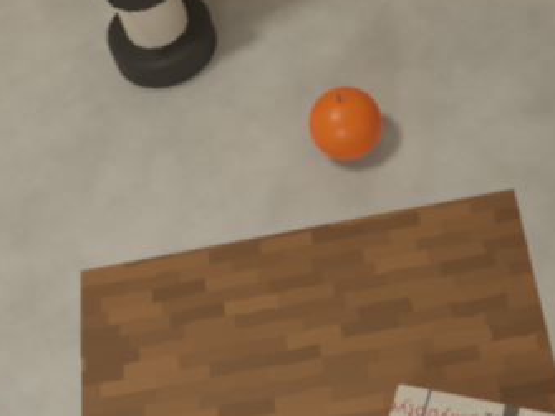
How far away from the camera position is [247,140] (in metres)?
1.239

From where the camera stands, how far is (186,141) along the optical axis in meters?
1.251

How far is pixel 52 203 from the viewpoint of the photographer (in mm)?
1242

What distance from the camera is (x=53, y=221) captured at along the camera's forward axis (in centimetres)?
123.1

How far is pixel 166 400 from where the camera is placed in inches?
43.82

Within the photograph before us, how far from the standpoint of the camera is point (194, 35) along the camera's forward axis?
1.271 metres

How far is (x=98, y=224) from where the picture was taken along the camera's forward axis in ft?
4.001
